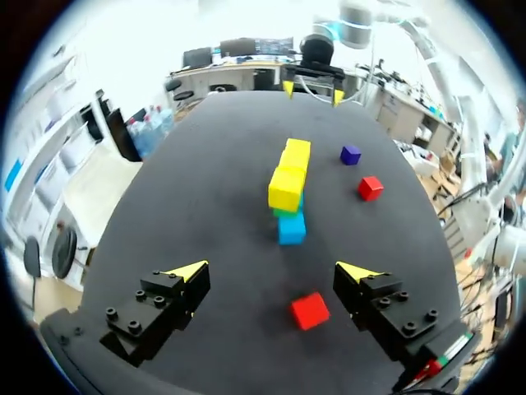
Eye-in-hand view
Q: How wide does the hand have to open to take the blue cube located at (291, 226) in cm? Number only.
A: 3.1
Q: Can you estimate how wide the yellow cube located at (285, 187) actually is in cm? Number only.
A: 3.1
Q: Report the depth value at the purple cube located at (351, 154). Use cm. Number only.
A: 30.7
